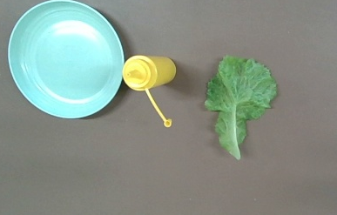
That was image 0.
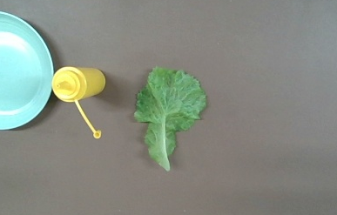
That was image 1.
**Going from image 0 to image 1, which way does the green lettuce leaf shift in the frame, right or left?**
Left.

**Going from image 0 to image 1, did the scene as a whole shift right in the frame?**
No.

